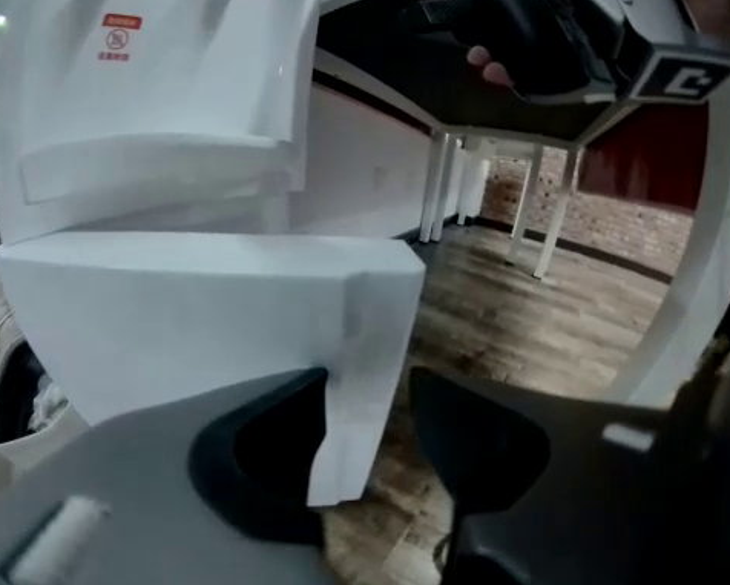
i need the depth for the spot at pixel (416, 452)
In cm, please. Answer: 37.5 cm or so.
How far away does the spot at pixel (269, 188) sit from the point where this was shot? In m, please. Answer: 0.212 m, roughly.
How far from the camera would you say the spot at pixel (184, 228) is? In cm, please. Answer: Looks like 16.9 cm.
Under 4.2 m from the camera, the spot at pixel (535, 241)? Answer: Yes.
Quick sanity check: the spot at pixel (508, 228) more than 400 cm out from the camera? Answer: No.
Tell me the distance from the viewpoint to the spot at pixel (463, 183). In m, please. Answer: About 1.800 m.
